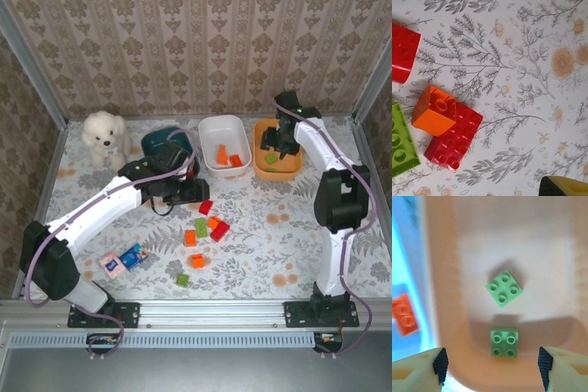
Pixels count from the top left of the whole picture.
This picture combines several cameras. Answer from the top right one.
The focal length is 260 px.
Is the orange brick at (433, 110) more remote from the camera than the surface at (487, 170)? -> No.
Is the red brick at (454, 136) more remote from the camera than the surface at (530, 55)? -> No.
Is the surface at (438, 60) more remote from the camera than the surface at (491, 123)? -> No.
